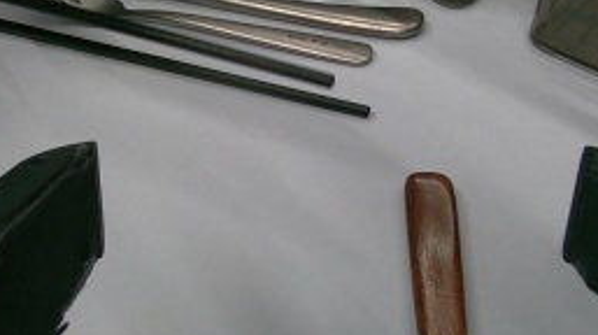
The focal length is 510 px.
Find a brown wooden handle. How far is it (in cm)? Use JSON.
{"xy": [431, 198], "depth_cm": 16.1}
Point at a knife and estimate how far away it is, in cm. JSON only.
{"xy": [373, 22], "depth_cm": 22.4}
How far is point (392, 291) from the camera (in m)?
0.149
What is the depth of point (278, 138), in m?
0.194
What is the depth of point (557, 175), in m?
0.167
